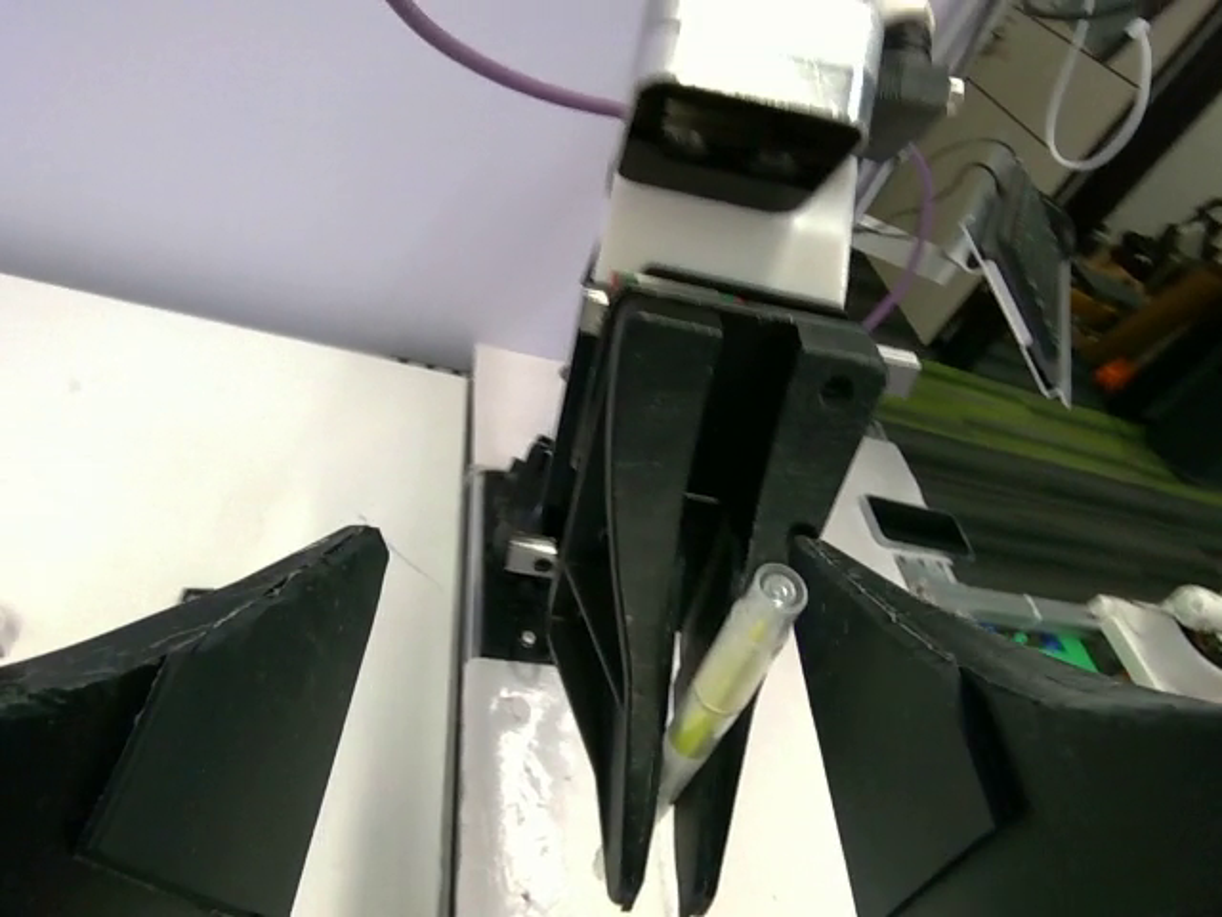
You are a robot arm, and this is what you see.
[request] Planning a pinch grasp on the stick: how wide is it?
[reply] about 1.0 cm
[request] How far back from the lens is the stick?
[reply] about 12.3 cm
